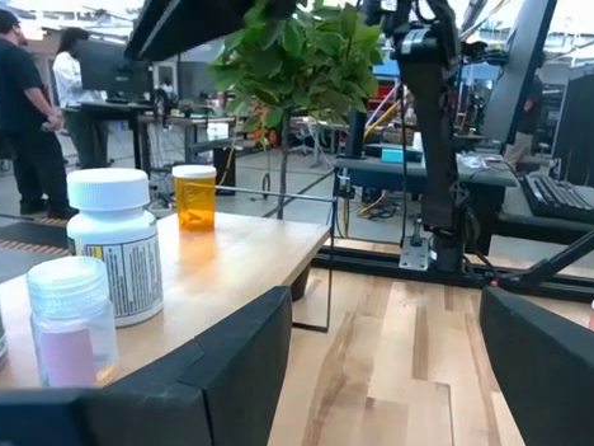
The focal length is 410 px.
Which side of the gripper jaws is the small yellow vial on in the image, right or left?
Left

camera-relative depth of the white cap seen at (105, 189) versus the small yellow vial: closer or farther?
Closer

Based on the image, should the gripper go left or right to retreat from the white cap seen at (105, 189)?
Right

